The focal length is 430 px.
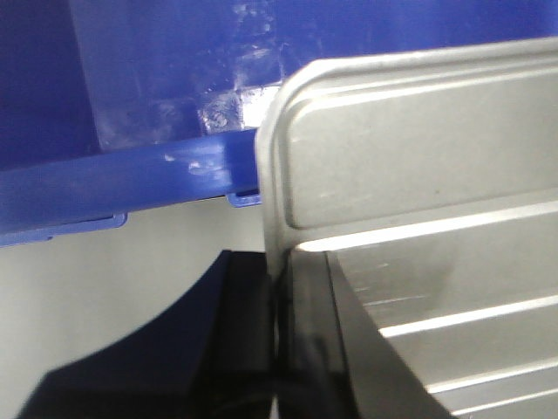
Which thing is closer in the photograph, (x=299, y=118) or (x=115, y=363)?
(x=115, y=363)

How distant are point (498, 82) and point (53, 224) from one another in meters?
0.133

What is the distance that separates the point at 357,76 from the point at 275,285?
0.188 ft

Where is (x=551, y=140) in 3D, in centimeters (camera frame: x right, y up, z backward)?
(7.9, 1.4, -12.2)

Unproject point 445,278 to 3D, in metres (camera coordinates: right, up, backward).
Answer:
(0.055, -0.028, -0.135)

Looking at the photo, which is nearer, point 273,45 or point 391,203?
point 391,203

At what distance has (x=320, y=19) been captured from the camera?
0.287 m

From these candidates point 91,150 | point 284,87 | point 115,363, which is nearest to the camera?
point 115,363

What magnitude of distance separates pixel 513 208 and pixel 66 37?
10.31 inches

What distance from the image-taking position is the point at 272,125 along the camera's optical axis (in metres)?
0.109

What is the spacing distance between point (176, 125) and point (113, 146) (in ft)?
0.146

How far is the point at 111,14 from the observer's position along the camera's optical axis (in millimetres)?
278

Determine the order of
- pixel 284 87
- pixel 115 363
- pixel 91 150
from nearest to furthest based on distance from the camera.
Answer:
pixel 115 363 < pixel 284 87 < pixel 91 150

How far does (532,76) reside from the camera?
0.117 meters

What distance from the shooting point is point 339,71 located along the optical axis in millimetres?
109

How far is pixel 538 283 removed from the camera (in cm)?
14.4

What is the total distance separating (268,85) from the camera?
28.6 centimetres

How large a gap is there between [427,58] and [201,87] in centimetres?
19.7

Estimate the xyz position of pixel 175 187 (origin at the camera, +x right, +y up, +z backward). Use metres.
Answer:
(-0.028, 0.001, -0.131)

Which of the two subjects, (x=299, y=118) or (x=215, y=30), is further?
(x=215, y=30)

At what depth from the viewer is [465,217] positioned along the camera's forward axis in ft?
0.412

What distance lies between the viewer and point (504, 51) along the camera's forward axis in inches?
4.50

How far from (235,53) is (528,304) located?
0.219 meters
